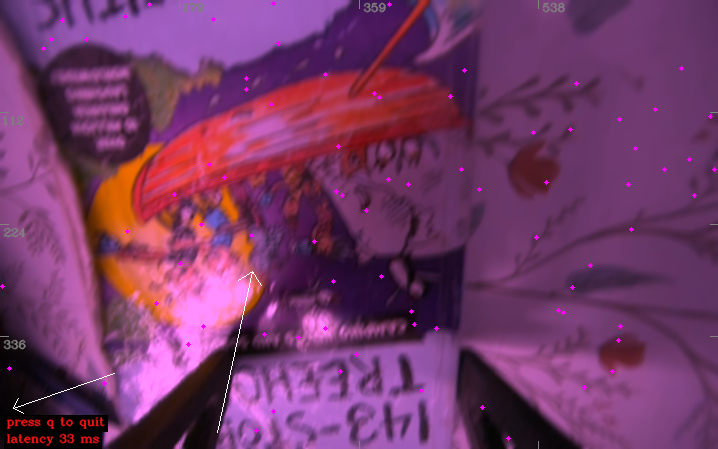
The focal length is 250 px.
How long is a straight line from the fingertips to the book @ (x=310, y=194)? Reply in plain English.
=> Something like 6.1 cm.
